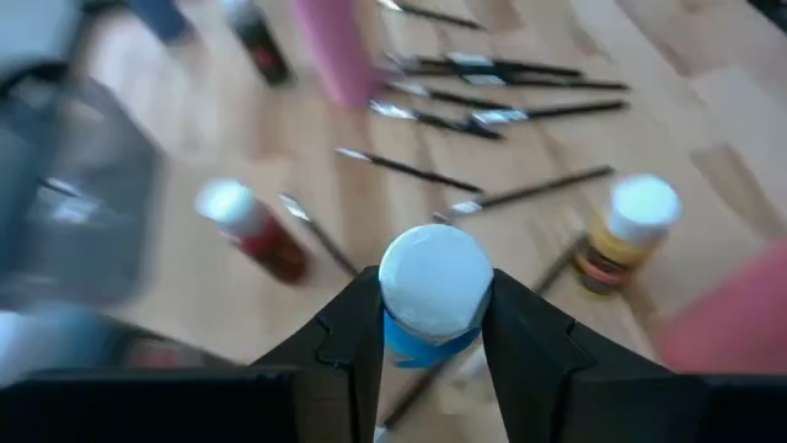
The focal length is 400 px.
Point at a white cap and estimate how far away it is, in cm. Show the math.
Position in the image: (435, 268)
Edges: (420, 334), (449, 226)
Span in the image = √((449 - 420)² + (334 - 226)²) = 112 px
True span ≈ 2.6 cm
Distance from the camera = focal length · true span / span in the image = 400 · 2.6 / 112 = 9.3 cm
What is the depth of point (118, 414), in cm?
3.5
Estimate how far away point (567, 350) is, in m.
0.064
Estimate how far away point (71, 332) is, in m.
0.161
